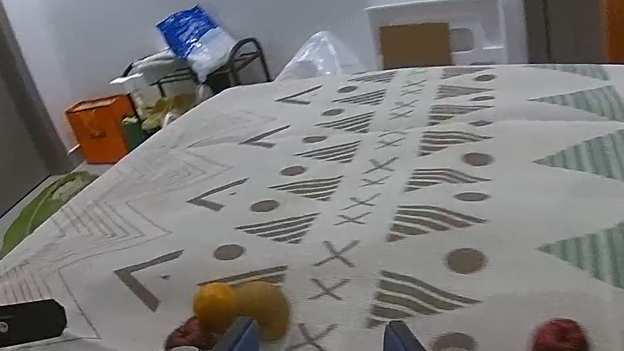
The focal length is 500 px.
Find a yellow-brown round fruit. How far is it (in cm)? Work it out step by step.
Position in the image: (259, 301)
Opposite edges: (241, 284), (286, 329)
Apparent size = √((286 − 241)² + (329 − 284)²) = 64 px
Real size ≈ 2.9 cm
Distance from the camera = focal length × real size / apparent size = 500 × 2.9 / 64 = 22.7 cm
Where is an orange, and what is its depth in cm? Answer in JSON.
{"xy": [215, 301], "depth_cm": 22.0}
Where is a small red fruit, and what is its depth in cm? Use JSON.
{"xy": [560, 336], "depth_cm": 15.9}
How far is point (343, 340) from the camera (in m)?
0.21
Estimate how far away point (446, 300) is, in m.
0.21
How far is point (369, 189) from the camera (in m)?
0.30
